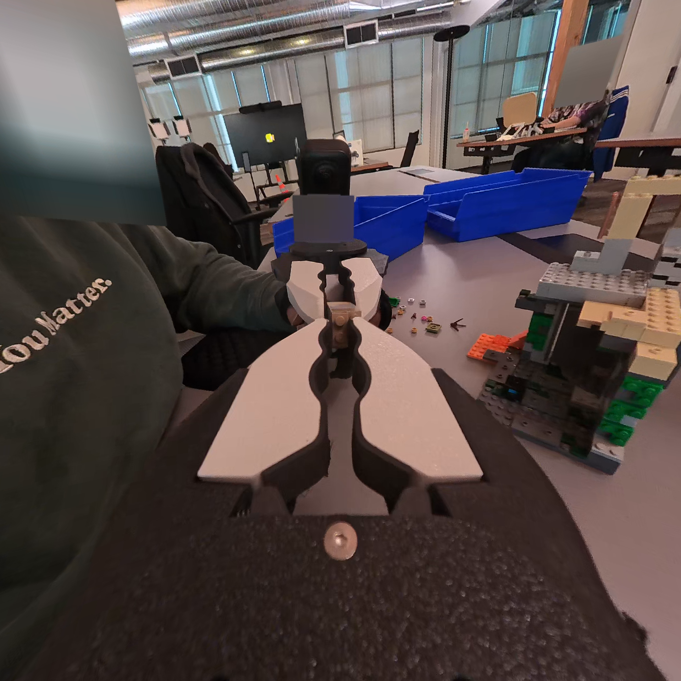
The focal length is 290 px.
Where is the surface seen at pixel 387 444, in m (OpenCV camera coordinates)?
(0.012, 0.026, 0.071)

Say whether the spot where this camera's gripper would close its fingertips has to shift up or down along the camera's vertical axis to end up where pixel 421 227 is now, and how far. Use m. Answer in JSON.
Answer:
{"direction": "up", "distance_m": 0.246}

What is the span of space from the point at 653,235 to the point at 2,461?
12.077ft

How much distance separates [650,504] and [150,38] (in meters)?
6.904

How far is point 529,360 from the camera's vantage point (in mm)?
294

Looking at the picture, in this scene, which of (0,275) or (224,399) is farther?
(0,275)

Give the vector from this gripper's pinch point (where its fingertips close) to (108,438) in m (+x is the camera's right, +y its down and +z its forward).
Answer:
(-0.178, 0.083, 0.074)

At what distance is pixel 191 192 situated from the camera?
1.206 metres

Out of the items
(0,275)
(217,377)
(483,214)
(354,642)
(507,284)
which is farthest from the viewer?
(483,214)

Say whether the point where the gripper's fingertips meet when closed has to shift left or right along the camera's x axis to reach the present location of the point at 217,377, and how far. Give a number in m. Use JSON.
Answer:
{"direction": "left", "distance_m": 0.139}

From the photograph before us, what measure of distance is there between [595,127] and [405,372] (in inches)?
166.42

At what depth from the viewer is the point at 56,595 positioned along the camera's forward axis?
0.167 m

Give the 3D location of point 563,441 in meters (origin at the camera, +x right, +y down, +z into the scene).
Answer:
(0.169, 0.077, 0.216)

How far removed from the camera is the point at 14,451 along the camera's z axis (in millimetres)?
165

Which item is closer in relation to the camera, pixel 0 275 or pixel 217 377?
pixel 0 275

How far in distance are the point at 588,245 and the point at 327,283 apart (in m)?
0.567

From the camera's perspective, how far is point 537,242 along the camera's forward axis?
58.6 cm

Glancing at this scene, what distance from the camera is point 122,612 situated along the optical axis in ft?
0.137

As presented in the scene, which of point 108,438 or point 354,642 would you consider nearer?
point 354,642

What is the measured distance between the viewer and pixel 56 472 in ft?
0.594

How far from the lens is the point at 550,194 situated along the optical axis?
0.608m

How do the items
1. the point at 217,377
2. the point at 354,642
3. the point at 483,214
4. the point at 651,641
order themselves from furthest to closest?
the point at 483,214, the point at 217,377, the point at 651,641, the point at 354,642

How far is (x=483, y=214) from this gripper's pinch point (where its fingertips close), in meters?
0.618

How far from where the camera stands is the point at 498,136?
3.030m

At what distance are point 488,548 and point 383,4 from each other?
23.146ft

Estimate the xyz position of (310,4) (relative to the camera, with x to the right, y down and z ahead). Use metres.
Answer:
(-0.442, -4.888, 4.160)

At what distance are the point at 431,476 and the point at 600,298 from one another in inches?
9.61
